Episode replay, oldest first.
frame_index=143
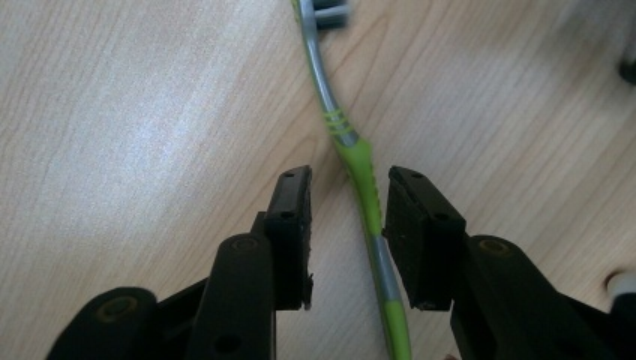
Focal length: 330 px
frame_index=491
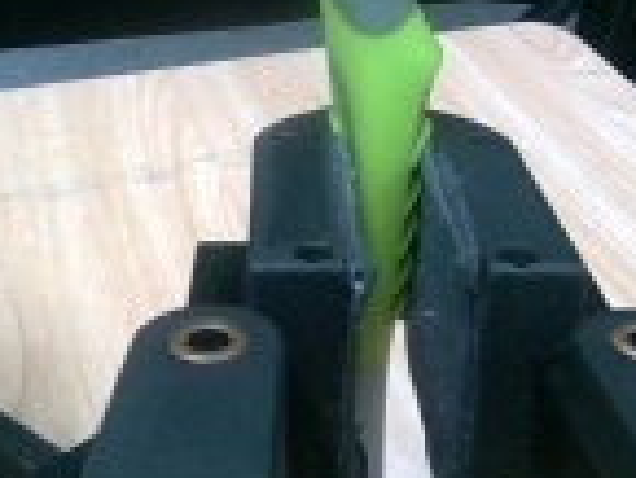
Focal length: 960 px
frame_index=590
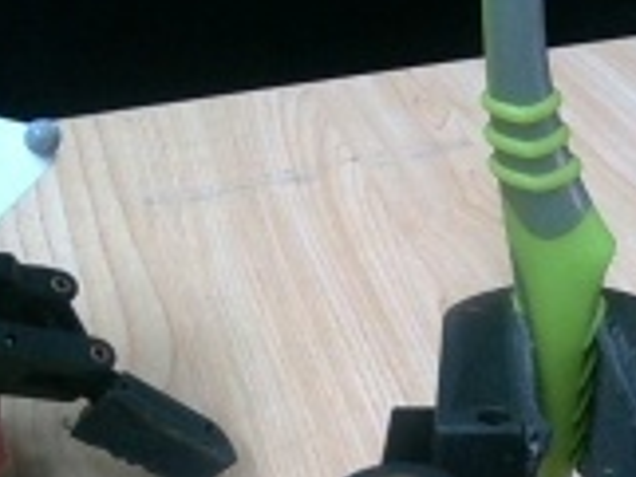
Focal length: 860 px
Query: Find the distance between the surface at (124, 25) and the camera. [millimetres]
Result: 1049 mm
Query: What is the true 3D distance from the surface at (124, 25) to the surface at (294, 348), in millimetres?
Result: 819 mm
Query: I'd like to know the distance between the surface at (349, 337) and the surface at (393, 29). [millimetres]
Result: 879 mm
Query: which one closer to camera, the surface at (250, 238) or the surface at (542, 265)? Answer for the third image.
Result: The surface at (542, 265)
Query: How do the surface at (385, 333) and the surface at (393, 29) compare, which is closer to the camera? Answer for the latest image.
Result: The surface at (385, 333)
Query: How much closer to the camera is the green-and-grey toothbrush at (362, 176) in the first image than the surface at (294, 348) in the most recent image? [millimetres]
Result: 190 mm
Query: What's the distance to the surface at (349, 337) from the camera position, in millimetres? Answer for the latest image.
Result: 309 mm
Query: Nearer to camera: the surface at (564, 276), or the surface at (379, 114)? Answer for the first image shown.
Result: The surface at (379, 114)
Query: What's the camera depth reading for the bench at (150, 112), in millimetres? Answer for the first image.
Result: 118 mm
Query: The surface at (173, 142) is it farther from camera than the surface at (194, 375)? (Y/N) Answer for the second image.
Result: Y
